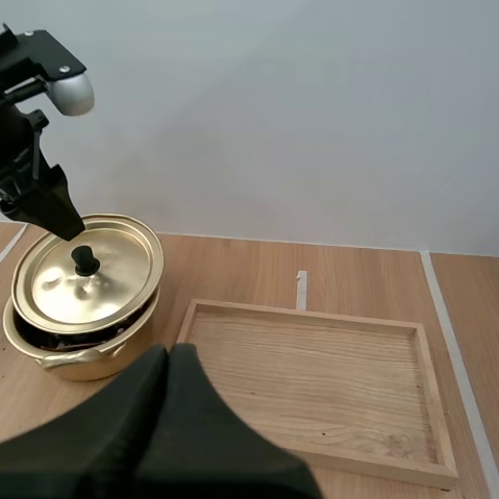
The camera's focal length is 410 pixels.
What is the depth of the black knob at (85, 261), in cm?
45.1
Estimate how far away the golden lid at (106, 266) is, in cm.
43.3
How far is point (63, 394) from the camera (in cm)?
42.8
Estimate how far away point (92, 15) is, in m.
0.44
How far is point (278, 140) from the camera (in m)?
0.49
